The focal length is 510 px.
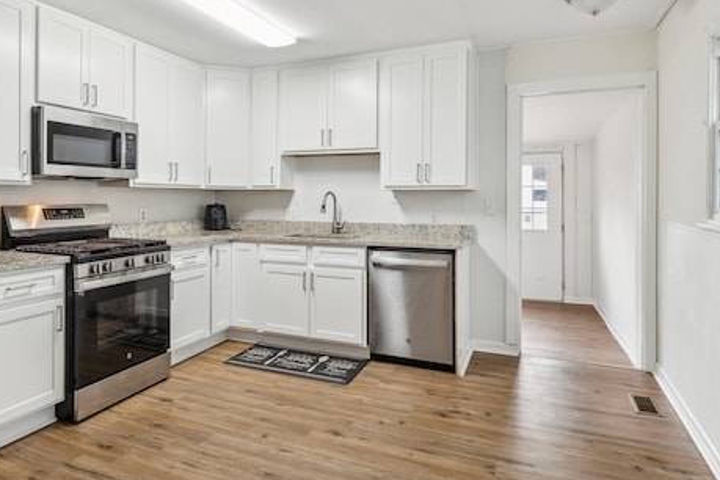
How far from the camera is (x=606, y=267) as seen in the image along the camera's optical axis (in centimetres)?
579

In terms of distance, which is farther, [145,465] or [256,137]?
[256,137]

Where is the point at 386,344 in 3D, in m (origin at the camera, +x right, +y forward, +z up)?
(0.18, 3.91, -0.76)

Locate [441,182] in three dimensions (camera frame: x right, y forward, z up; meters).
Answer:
(0.61, 3.98, 0.45)

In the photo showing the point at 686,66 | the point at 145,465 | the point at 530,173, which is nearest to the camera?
the point at 145,465

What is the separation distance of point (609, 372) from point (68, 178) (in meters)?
3.96

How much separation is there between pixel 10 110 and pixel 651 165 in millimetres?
4138

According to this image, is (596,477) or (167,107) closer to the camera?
(596,477)

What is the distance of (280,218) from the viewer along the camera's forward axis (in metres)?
4.80

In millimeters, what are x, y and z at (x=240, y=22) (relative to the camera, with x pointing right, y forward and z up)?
(-753, 3076, 1371)

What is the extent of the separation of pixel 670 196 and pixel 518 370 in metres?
1.53

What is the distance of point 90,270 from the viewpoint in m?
2.72

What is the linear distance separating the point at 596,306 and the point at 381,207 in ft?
11.0

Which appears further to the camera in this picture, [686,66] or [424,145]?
[424,145]

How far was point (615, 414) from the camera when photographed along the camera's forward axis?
10.5 feet

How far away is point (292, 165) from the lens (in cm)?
466

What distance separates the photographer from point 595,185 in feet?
21.4

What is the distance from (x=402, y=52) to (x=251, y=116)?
147cm

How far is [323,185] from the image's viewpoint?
4.65 m

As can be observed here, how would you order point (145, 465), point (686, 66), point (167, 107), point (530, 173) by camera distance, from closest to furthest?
point (145, 465)
point (686, 66)
point (167, 107)
point (530, 173)

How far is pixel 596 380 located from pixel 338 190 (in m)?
2.43

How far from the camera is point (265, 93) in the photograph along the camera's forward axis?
4448mm

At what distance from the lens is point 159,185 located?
383cm
